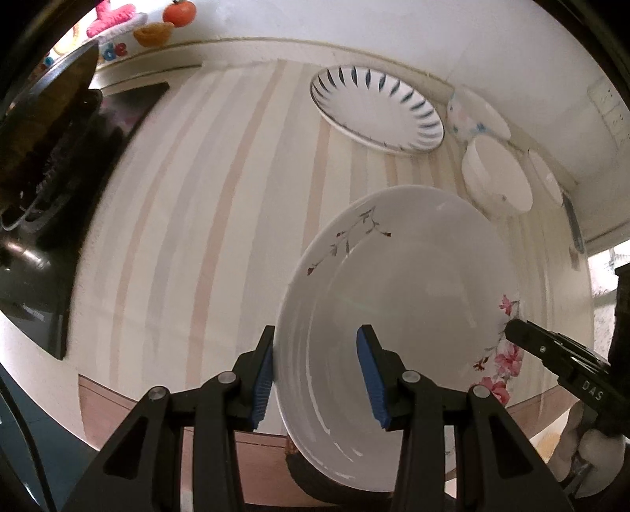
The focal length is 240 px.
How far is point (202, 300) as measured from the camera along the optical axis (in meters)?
0.19

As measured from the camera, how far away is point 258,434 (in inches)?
6.56

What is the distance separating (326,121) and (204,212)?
0.19 meters

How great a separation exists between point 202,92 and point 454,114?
402 millimetres

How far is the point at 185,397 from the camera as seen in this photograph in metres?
0.06

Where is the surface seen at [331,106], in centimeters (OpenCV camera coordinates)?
(1.7, -22.6, 28.0)

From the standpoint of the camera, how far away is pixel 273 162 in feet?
0.78

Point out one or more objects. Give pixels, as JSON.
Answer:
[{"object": "black stove", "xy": [47, 252]}, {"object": "white wall", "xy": [393, 23]}]

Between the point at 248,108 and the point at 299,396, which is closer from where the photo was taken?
the point at 299,396

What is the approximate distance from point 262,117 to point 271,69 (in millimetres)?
129

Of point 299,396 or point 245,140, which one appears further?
point 245,140

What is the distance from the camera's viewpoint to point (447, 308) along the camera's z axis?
0.16 m

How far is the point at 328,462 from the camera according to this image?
95mm

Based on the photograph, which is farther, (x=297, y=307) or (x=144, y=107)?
(x=144, y=107)

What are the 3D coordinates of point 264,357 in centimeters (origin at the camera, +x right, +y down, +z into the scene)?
(-2.2, 3.5, 9.0)

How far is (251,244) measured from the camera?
0.21 m

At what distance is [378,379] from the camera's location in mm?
76

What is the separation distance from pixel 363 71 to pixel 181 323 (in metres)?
0.40
